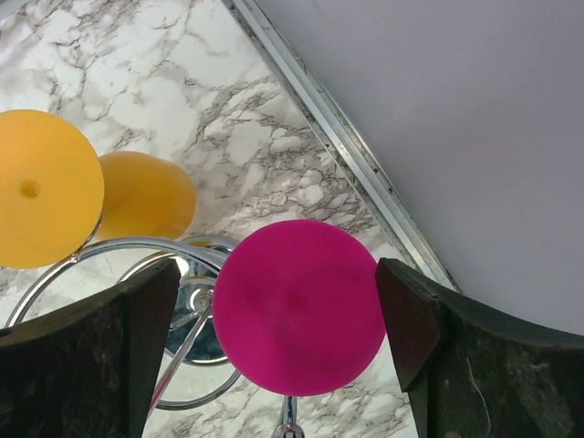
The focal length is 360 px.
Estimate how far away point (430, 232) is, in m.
0.45
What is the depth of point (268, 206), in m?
0.41
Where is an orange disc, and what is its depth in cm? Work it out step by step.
Location: (51, 178)
Edge pixels: (52, 115), (52, 262)
Apparent size = 262 - 115 = 147 px
Physical size: about 7.0 cm
Depth = focal length * physical size / apparent size = 360 * 7.0 / 147 = 17.1 cm
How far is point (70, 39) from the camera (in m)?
0.40
